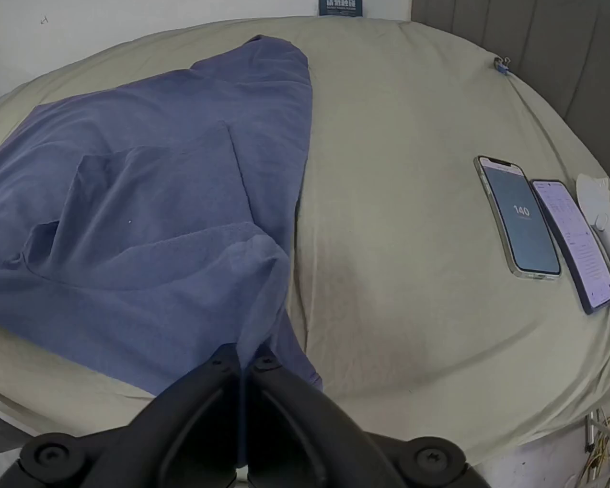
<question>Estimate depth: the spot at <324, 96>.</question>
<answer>32.2cm</answer>
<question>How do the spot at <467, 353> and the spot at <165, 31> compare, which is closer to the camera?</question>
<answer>the spot at <467, 353></answer>
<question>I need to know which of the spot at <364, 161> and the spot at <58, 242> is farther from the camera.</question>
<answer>the spot at <364, 161></answer>
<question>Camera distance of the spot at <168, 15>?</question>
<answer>72.0cm</answer>
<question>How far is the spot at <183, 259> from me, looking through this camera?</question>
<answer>17.5cm</answer>
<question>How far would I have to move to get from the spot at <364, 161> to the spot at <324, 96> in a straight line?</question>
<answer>13.3cm</answer>
